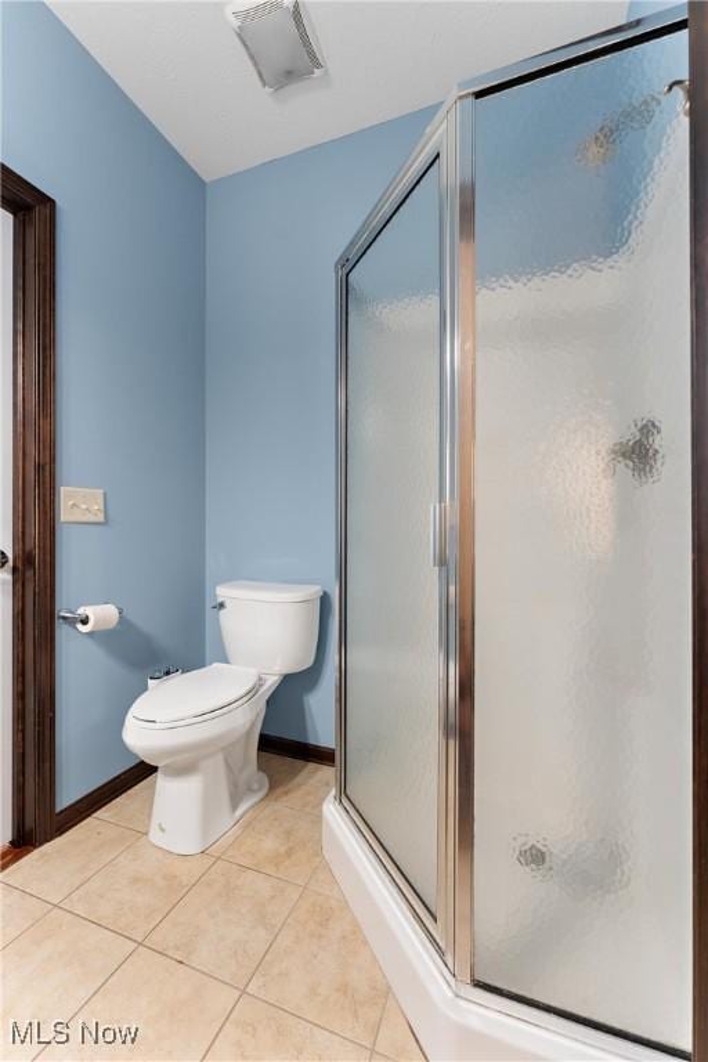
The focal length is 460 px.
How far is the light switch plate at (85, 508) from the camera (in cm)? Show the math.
Endpoints: (59, 505), (105, 505)
Actual size ≈ 15.0 cm
Size in pixels = 105 - 59 = 46 px
Depth = focal length × actual size / size in pixels = 460 × 15.0 / 46 = 150.0 cm
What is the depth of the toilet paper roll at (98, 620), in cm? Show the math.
Endpoints: (75, 624), (121, 616)
Actual size ≈ 14.4 cm
Size in pixels = √((121 - 75)² + (624 - 616)²) = 47 px
Depth = focal length × actual size / size in pixels = 460 × 14.4 / 47 = 140.9 cm
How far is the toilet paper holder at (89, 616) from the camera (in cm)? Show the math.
Endpoints: (58, 621), (121, 610)
Actual size ≈ 19.7 cm
Size in pixels = √((121 - 58)² + (621 - 610)²) = 64 px
Depth = focal length × actual size / size in pixels = 460 × 19.7 / 64 = 141.6 cm
